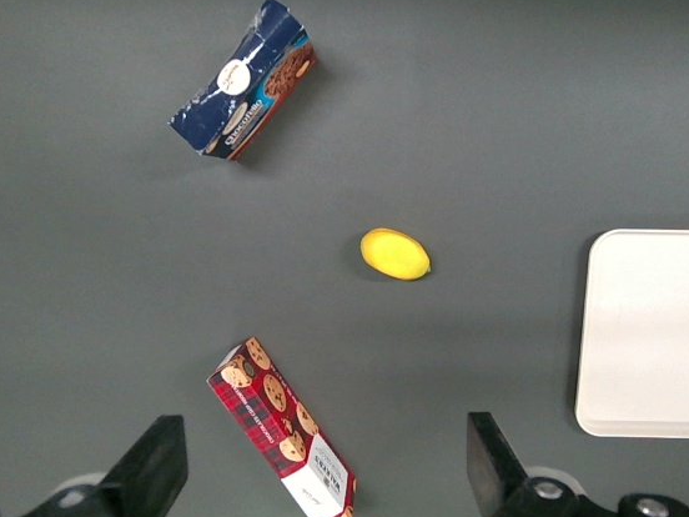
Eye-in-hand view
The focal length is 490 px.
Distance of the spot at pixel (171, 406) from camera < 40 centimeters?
No.
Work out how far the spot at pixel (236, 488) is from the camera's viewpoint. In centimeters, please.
It's about 65 centimeters away.
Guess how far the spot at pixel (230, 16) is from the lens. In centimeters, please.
Approximately 55 centimeters.
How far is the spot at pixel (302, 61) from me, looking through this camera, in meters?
It's about 0.53 meters away.
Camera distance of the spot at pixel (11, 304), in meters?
I'd estimate 0.62 meters.
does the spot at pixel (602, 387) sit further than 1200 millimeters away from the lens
No.
